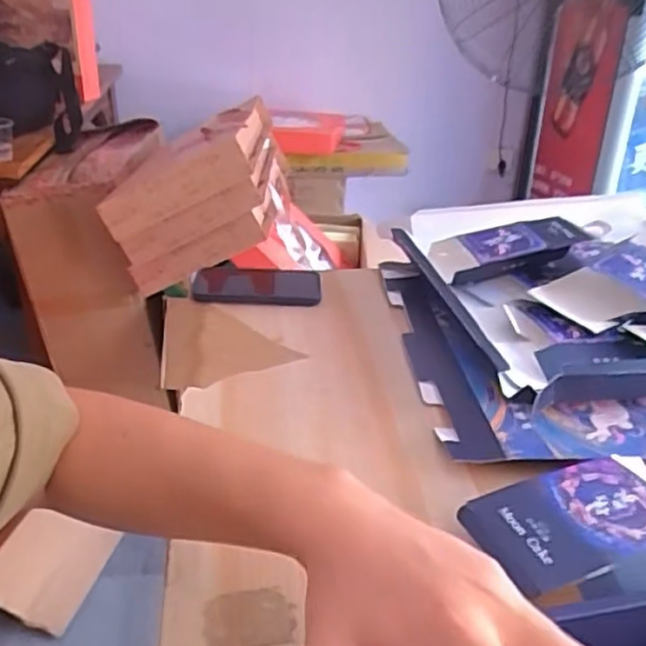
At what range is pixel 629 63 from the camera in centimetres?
163.2

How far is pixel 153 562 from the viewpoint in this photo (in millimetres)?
1381

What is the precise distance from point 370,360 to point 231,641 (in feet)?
1.169

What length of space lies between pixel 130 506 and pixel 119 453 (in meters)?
0.037

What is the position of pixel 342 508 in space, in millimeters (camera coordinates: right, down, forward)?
(10, 102, 387)

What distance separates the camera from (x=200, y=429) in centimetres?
44.3

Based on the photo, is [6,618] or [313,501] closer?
[313,501]

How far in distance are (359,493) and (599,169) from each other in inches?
77.69

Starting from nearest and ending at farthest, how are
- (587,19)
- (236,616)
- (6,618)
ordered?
(236,616)
(6,618)
(587,19)

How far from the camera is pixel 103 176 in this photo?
4.577 feet

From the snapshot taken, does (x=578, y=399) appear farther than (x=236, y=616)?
Yes

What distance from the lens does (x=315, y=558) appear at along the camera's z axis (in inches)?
14.58

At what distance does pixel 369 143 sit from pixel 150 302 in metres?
1.097

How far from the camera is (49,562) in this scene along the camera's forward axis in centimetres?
124.6

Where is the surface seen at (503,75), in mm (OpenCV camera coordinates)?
(426, -589, 1638)

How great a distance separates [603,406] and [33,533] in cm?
103.1

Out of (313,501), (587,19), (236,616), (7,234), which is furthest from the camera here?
(587,19)

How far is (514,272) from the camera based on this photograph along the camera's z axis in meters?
0.829

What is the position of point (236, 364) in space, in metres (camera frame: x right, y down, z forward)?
(-0.092, 0.044, 0.718)

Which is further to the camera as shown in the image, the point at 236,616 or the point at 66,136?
the point at 66,136

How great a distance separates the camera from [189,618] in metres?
0.447

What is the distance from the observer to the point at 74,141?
1582 millimetres

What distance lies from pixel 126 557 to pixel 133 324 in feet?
1.615
